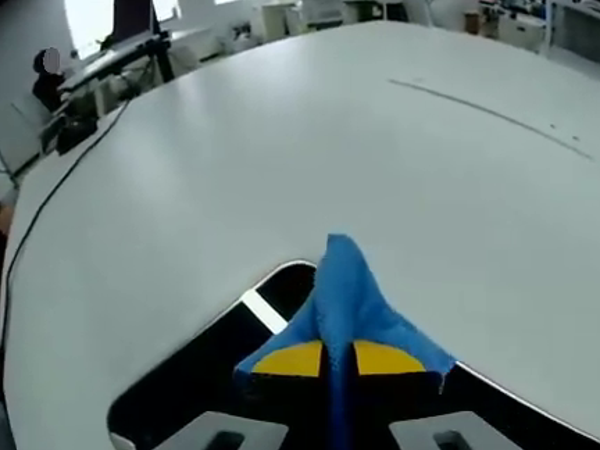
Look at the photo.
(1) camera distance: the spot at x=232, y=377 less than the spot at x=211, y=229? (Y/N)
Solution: Y
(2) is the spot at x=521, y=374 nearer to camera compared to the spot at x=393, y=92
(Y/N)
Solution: Y
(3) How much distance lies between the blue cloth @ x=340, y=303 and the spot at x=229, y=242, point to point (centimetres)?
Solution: 9.8
